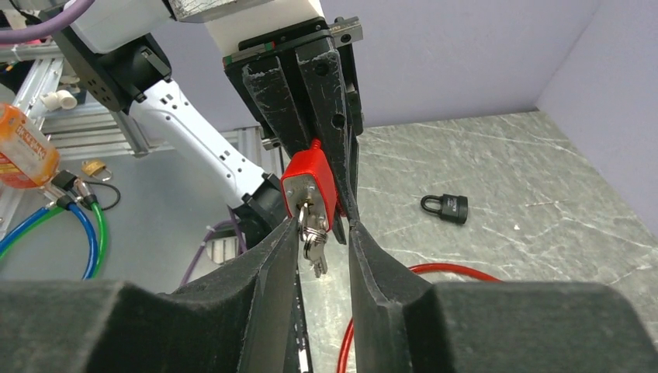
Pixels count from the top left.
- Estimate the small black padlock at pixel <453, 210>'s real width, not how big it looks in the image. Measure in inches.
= 2.0
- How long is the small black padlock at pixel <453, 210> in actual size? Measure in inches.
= 3.4
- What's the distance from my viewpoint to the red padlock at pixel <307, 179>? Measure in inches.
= 5.9
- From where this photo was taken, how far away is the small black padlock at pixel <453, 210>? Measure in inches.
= 25.6
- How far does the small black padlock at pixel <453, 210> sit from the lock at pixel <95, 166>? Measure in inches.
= 28.7
